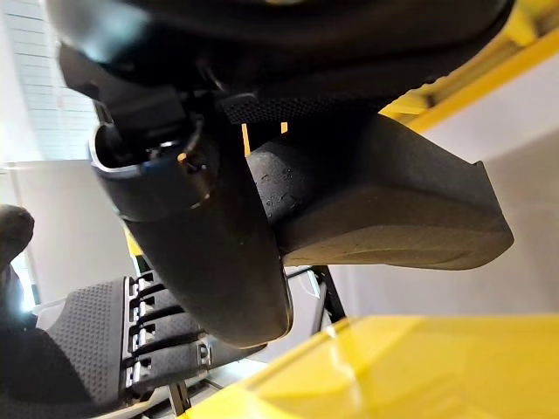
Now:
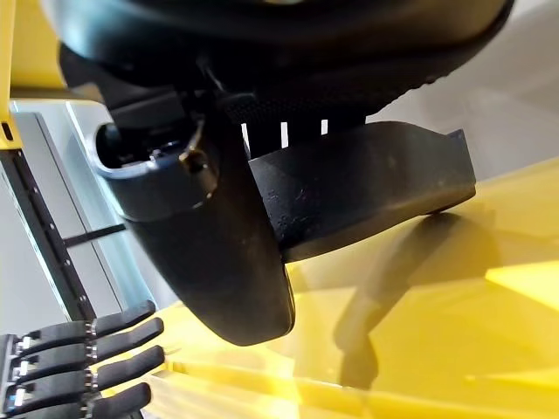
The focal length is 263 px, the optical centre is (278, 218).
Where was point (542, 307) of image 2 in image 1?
out of view
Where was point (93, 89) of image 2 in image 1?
on the gripper
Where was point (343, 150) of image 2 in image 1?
moved
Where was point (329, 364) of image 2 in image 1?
out of view
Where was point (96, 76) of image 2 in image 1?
on the gripper
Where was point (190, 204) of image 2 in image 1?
on the gripper
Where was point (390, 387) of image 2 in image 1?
out of view
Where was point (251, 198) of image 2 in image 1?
on the gripper
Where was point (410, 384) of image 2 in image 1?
out of view
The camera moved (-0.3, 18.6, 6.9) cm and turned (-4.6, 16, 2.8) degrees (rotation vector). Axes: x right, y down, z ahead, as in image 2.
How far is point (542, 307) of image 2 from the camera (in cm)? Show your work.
Same point in image 1: out of view, so can't triangulate
Depth ≈ 8.8 cm
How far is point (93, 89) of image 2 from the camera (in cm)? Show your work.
Same point in image 1: it moves with the camera, so can't triangulate
Depth ≈ 5.0 cm
